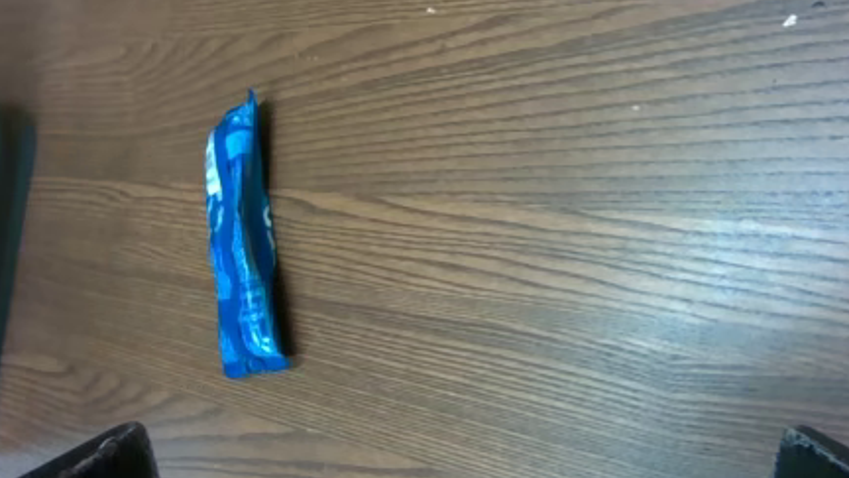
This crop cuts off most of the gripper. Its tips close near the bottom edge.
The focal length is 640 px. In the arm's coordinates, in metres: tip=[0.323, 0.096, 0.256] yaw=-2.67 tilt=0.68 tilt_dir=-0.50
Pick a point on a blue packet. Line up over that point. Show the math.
Blue packet: at (240, 227)
Spot straight below the gripper: (674, 347)
Error right in the picture ≈ -0.276 m
Error up in the picture ≈ 0.073 m
Picture right, in the arm's axes = (cos(yaw), sin(yaw)) = (cos(-2.67), sin(-2.67)) = (-0.891, -0.454)
Picture up, in the arm's axes = (-sin(yaw), cos(yaw)) = (0.454, -0.891)
Move = error right × picture right + error up × picture up = -0.276 × (-0.891, -0.454) + 0.073 × (0.454, -0.891) = (0.279, 0.060) m
Goal = tip + move = (0.323, 0.096) + (0.279, 0.060) = (0.602, 0.156) m
Length of the move = √(0.279² + 0.060²) = 0.285 m
Lined up before moving (within 0.02 m)? 0.285 ≥ 0.02, so no
